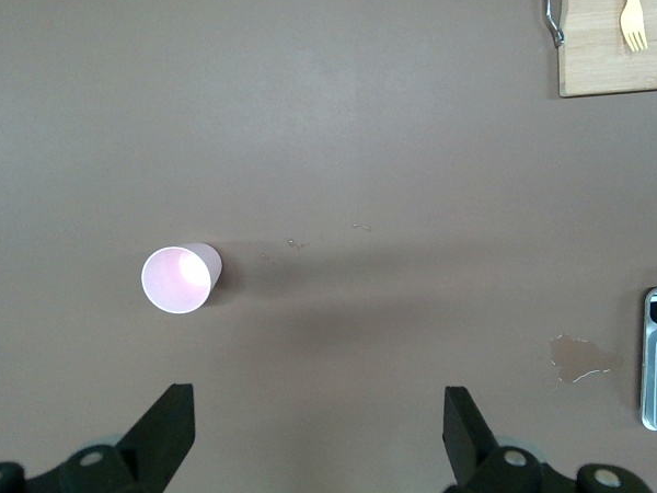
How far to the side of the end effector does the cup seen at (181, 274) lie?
Left: 8 in
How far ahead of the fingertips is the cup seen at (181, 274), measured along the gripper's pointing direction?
~14 in
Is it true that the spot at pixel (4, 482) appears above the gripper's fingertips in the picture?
No
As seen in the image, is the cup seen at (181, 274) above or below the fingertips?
Above
